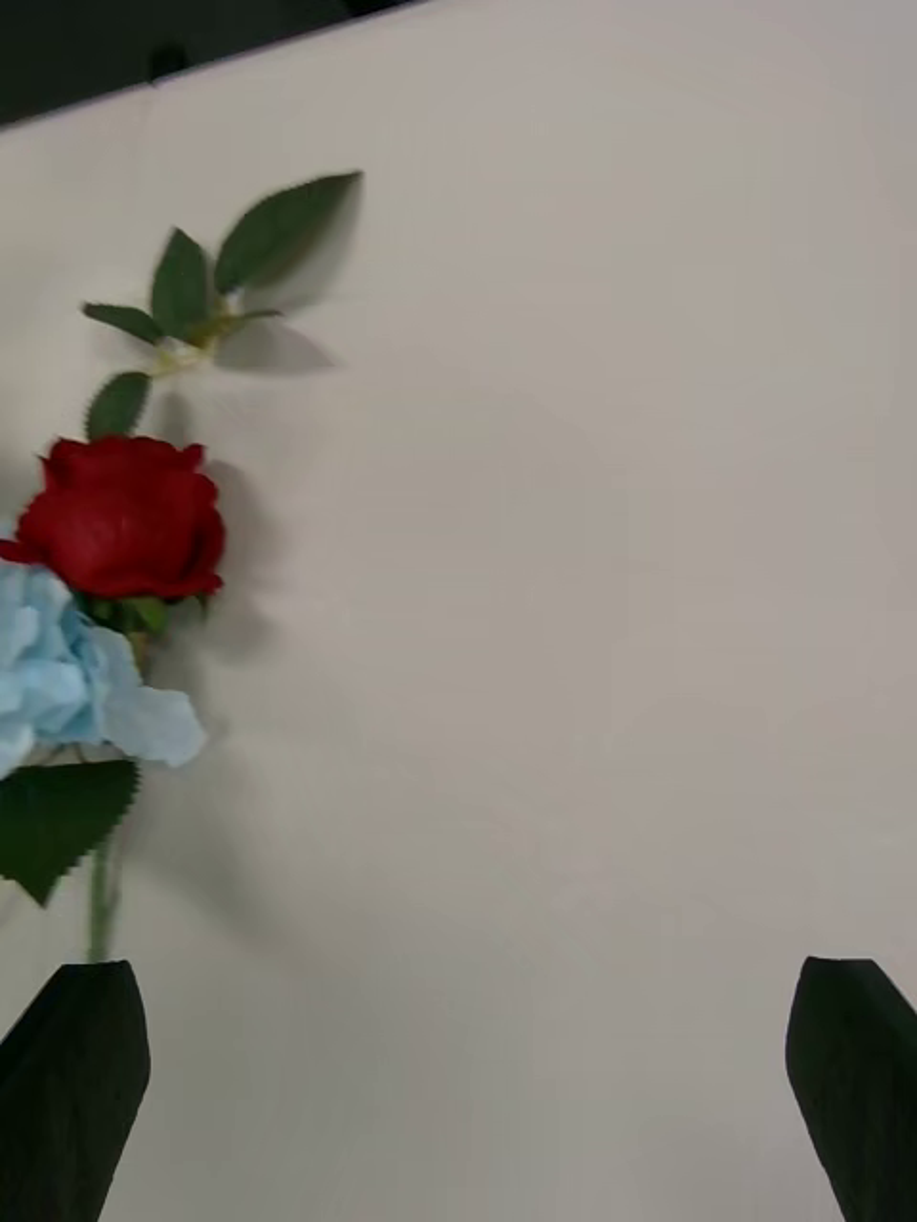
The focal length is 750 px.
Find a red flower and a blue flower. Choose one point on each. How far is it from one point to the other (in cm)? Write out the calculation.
Red flower: at (109, 516), depth ≈ 27.3 cm
Blue flower: at (52, 673), depth ≈ 27.3 cm
Gap in the image plane ≈ 6.1 cm
Depth gap = 27.3 - 27.3 = 0.0 cm
Distance = sqrt(gap in the image plane^2 + depth gap^2) = sqrt(6.1^2 + 0.0^2) = 6.1 cm
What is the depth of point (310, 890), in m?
0.29
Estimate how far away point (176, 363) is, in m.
0.34
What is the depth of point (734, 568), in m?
0.24
